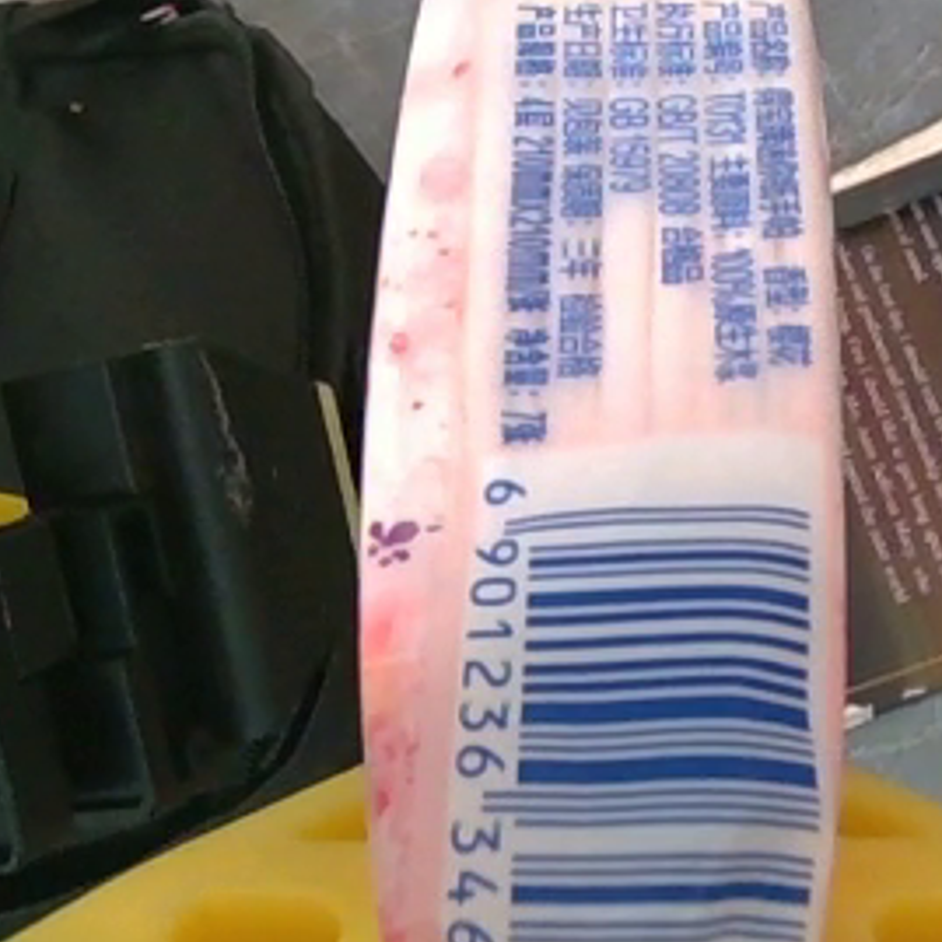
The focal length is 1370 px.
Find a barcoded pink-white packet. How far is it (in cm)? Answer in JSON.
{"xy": [597, 474], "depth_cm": 7.1}
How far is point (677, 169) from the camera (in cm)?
7.9
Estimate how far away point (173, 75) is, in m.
0.404
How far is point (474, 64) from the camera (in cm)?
8.5
